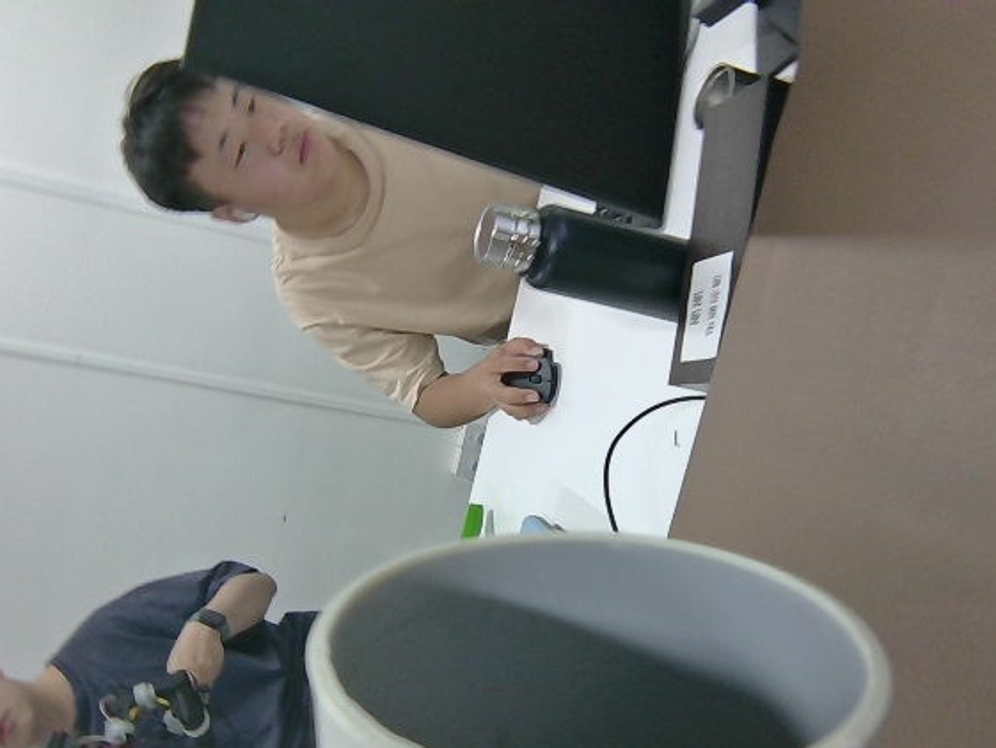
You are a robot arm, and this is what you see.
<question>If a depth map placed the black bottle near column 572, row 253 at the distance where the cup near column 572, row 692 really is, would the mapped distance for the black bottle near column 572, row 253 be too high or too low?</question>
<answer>too low</answer>
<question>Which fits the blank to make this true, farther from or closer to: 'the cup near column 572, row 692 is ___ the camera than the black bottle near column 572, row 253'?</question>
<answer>closer to</answer>
